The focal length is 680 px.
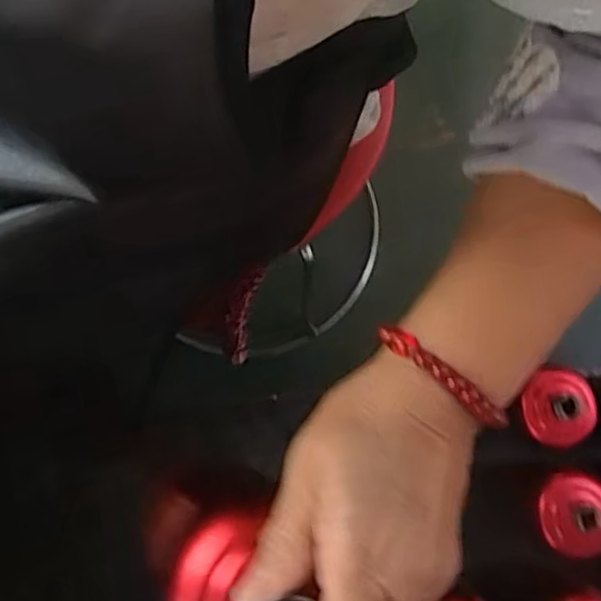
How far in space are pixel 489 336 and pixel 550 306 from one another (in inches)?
1.13

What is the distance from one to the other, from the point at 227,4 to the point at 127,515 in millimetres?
792

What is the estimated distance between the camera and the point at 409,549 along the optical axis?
0.25 m

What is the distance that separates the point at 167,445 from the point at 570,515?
448 mm

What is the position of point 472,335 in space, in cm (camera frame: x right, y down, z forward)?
(6.9, 1.4, 27.5)

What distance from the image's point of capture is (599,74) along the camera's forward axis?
0.846ft

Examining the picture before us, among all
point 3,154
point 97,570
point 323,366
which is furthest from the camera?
point 323,366

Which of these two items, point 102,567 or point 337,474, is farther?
point 102,567

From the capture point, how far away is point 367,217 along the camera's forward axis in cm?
97.9

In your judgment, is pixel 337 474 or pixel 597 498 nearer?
pixel 337 474

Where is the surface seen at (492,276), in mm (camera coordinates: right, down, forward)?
(76, -10, 273)

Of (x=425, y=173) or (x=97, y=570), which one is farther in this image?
(x=425, y=173)

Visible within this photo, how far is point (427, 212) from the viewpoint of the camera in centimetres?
97.2

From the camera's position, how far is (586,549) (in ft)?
2.14

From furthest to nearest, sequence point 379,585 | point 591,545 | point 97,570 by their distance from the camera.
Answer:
1. point 97,570
2. point 591,545
3. point 379,585

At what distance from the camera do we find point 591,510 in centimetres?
63.7

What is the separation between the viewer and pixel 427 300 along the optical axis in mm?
287

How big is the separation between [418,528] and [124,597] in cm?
67.9

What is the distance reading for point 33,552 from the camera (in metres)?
0.81

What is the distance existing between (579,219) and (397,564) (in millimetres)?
147

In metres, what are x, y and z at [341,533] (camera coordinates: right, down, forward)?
(0.015, 0.084, 0.252)

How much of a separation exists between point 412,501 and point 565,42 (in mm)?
189

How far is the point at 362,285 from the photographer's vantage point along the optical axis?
0.96 metres
